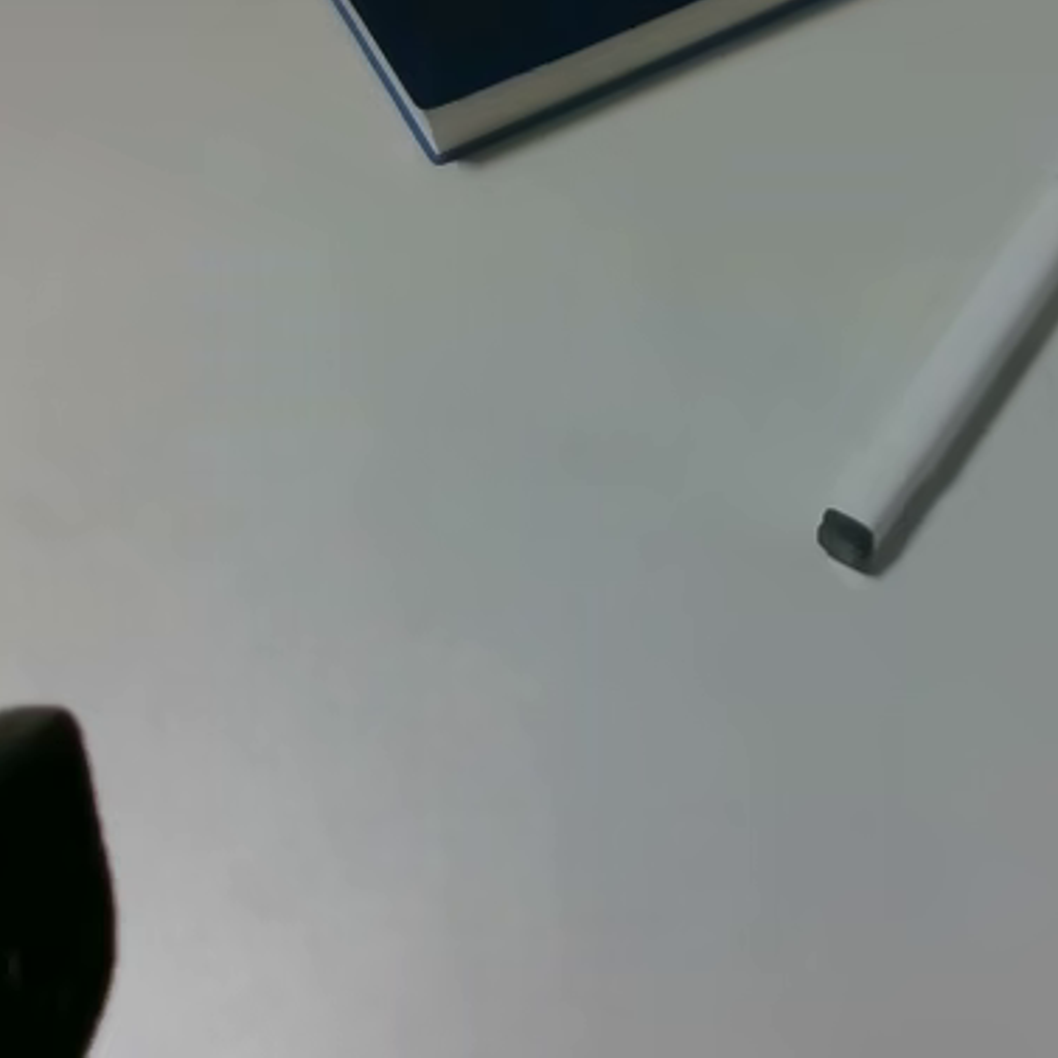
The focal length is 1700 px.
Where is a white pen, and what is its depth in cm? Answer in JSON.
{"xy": [879, 489], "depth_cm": 39.4}
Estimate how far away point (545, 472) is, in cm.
40.9
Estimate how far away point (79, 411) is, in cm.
42.2
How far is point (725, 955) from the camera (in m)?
0.35
